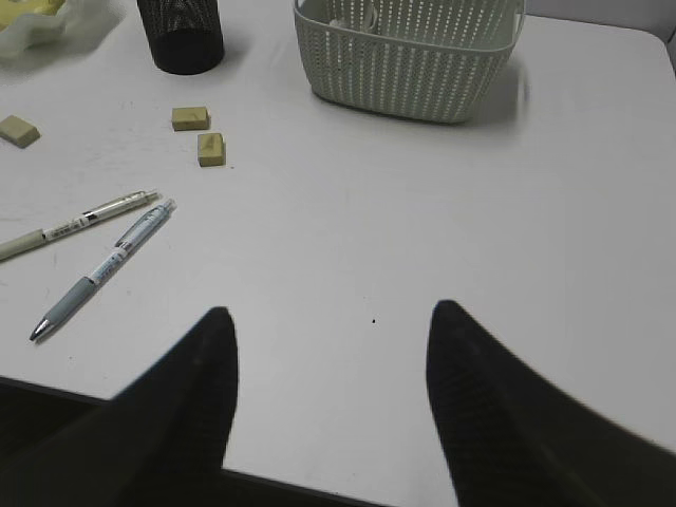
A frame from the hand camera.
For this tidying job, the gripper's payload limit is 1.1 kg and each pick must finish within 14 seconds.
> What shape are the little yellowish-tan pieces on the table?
They are small rectangular blocks.
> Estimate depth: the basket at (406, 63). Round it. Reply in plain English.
From the lens, the basket at (406, 63) is about 45 cm away.
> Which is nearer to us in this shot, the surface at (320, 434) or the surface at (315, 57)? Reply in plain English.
The nearer to the camera, of the surface at (320, 434) and the surface at (315, 57), is the surface at (320, 434).
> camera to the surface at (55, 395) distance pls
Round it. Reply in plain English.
The surface at (55, 395) appears at a camera distance of 34 cm.
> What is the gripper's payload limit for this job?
The payload limit is 1.1 kg.
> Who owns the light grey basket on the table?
I can't tell from the photo who owns the basket.
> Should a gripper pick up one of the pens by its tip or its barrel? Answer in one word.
Barrel
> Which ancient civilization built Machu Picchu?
The Inca
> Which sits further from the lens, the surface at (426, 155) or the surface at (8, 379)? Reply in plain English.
Of the surface at (8, 379) and the surface at (426, 155), the more remote from the camera is the surface at (426, 155).
